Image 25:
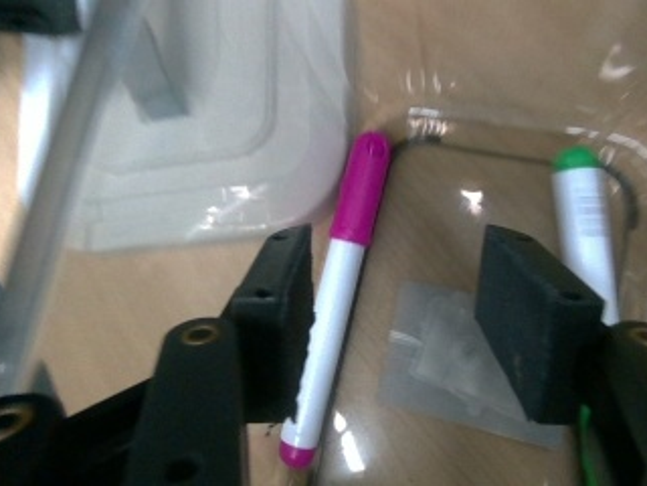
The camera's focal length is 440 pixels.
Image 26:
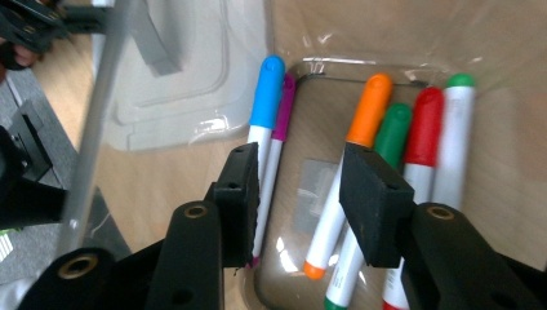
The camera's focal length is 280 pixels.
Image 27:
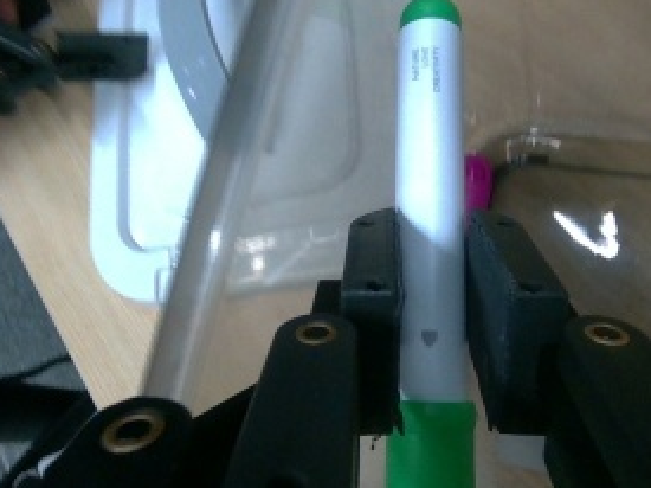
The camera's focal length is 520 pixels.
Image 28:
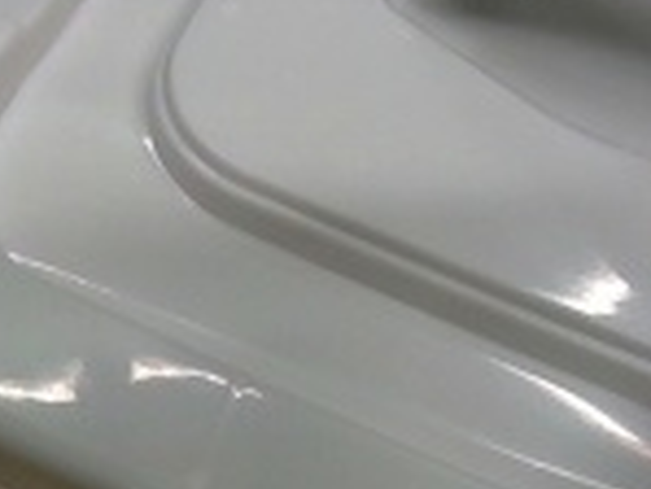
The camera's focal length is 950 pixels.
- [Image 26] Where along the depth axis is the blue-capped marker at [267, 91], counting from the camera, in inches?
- Maybe 6.9 inches.
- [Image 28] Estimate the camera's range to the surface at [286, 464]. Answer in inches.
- Close to 3.6 inches.
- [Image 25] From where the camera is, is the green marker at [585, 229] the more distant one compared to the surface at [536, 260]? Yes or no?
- Yes.
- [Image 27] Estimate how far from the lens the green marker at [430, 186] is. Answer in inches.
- Roughly 4.0 inches.
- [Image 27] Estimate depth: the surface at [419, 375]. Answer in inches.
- That's 3.5 inches.
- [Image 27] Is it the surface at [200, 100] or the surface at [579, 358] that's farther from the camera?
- The farther one is the surface at [200, 100].
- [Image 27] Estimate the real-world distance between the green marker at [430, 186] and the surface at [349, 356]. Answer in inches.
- About 1.8 inches, straight-line.
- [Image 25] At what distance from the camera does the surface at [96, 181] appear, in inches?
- About 8.7 inches from the camera.
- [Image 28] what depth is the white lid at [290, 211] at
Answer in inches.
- It's roughly 4.4 inches from the lens.
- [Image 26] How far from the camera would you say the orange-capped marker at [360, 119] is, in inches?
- That's 6.8 inches.
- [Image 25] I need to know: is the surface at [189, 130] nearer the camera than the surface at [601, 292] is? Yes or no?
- No.
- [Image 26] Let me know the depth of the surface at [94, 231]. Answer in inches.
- Estimated at 9.9 inches.
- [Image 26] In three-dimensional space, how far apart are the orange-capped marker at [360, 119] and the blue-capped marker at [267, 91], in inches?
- It comes to 2.4 inches.
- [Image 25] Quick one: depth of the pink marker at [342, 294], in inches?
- The camera is 6.9 inches from the pink marker at [342, 294].
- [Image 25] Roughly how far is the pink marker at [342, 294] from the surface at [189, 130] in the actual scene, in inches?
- Just about 4.3 inches.
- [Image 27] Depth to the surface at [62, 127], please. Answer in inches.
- Looks like 11.4 inches.
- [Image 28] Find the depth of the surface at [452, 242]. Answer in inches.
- The camera is 4.4 inches from the surface at [452, 242].
